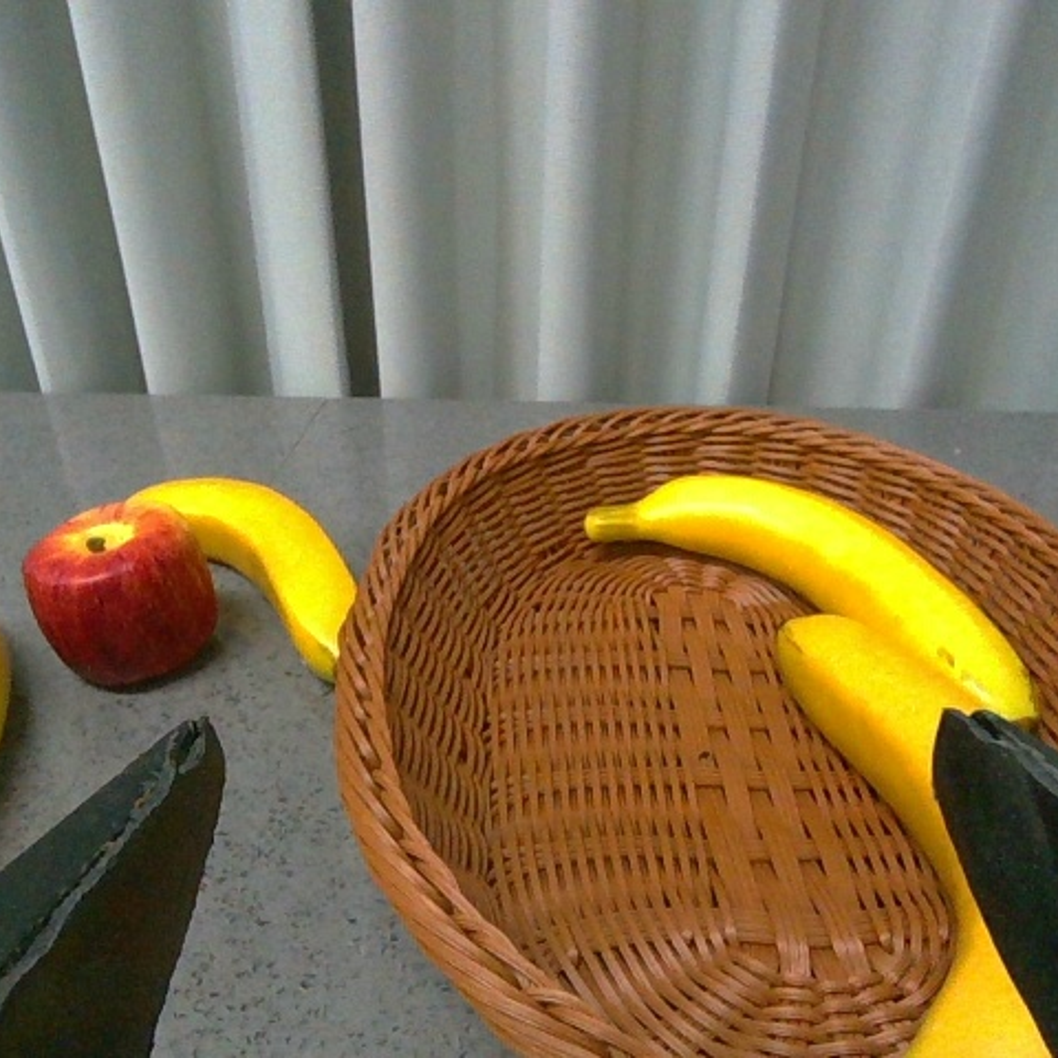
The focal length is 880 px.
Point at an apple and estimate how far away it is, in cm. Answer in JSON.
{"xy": [117, 583], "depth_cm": 32.2}
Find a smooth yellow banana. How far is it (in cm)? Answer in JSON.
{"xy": [770, 527], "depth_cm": 36.8}
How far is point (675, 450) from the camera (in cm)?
40.9
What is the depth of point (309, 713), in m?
0.332
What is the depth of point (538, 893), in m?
0.248
